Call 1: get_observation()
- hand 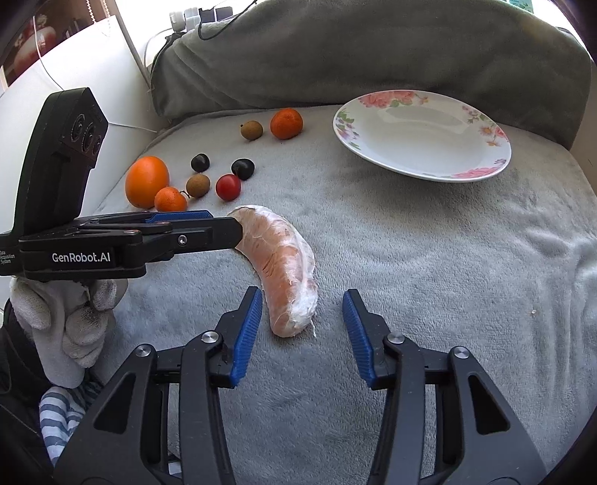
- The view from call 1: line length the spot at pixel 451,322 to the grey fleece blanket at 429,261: 4 centimetres
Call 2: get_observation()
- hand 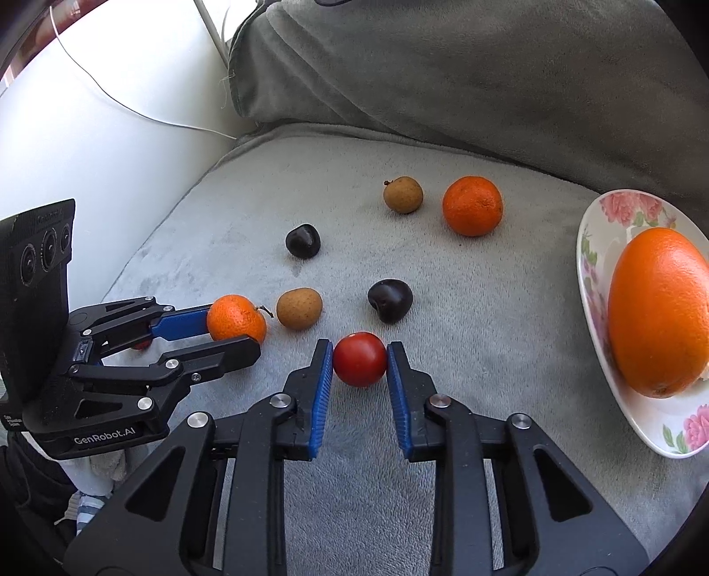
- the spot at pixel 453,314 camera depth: 14 centimetres
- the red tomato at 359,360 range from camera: 11 centimetres
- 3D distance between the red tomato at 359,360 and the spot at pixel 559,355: 10 centimetres
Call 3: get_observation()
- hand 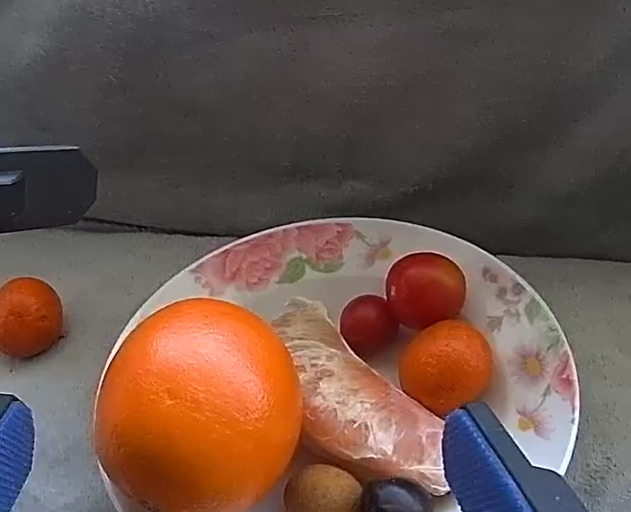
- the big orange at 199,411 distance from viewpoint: 15 centimetres
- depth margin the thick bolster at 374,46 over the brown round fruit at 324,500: 6 centimetres
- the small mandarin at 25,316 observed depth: 25 centimetres
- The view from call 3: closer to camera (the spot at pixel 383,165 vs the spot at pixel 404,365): the spot at pixel 404,365
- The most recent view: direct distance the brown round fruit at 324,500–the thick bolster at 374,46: 18 centimetres
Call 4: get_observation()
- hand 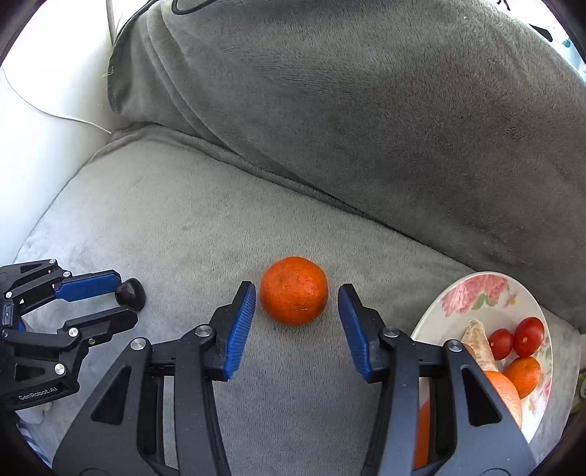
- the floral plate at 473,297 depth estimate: 12 centimetres
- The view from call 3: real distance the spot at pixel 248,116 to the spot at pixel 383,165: 7 centimetres
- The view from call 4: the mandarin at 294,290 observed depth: 12 centimetres
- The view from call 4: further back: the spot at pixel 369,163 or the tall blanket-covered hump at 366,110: the spot at pixel 369,163
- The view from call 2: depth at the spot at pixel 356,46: 18 centimetres
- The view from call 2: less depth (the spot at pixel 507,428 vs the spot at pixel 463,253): the spot at pixel 507,428
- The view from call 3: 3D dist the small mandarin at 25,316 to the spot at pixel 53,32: 14 centimetres
